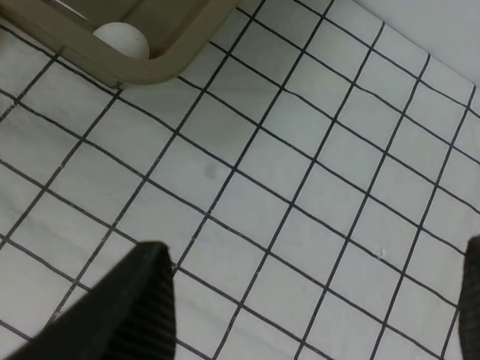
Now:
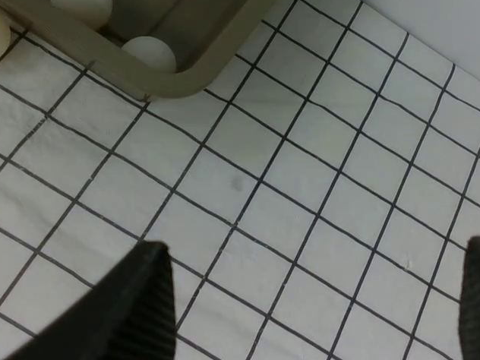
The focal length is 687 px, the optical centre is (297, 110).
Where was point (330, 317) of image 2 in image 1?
[303, 305]
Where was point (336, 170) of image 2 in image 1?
[311, 159]
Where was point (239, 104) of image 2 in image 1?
[214, 92]
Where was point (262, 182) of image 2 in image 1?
[236, 171]
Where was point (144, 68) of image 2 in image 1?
[117, 55]
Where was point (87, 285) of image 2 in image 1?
[57, 274]
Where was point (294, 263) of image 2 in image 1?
[267, 251]
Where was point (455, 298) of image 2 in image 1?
[429, 287]
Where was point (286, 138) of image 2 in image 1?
[261, 127]
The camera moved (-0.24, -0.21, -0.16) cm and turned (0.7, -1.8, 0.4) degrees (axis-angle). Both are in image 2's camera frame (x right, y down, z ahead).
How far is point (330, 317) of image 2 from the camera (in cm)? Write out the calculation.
Match in image 1: (303, 305)
Lens distortion: small
With the camera's turn undone = (303, 305) rotated by (-0.7, 1.8, -0.4) degrees = (326, 314)
Disparity in x = 326 - 330 = -4 px, too small to triangulate
Depth ≈ 47.2 cm
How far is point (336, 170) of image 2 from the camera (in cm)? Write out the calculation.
Match in image 1: (311, 159)
Lens distortion: small
With the camera's turn undone = (311, 159) rotated by (-0.7, 1.8, -0.4) degrees = (333, 167)
Disparity in x = 333 - 336 = -3 px, too small to triangulate
Depth ≈ 52.2 cm
